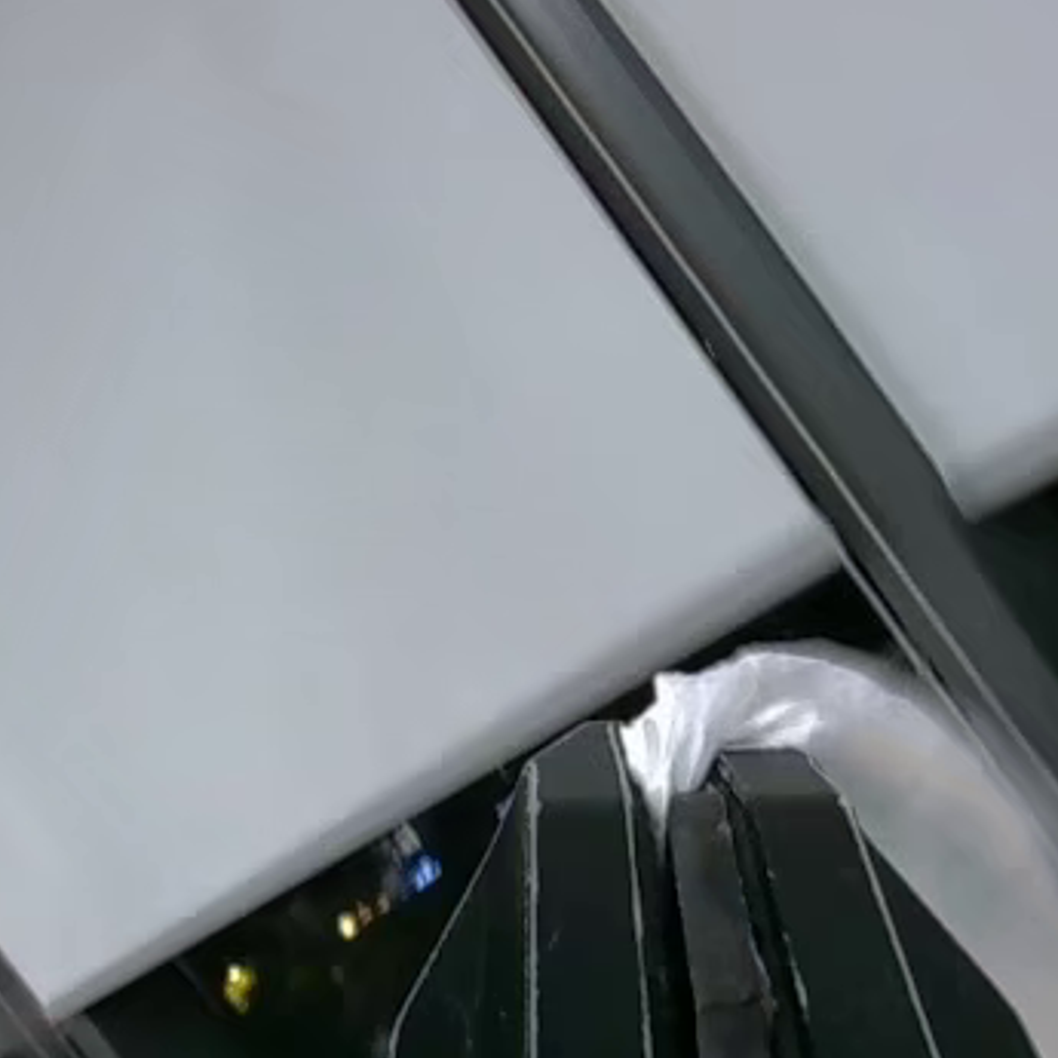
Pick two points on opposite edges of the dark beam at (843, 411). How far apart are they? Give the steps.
True size ≈ 6.8 cm
Edges: (781, 455), (879, 387)
Size in the image = sqrt((879 - 781)^2 + (455 - 387)^2) = 119 px
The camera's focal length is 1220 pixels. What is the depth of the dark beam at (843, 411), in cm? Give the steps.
Distance from the camera = focal length * true size / size in the image = 1220 * 6.8 / 119 = 69.7 cm
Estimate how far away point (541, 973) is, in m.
0.068
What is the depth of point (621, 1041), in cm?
6.3
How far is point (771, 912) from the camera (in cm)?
7.3
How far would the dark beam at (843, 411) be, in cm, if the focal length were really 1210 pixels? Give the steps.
Distance from the camera = focal length * true size / size in the image = 1210 * 6.8 / 119 = 69.1 cm
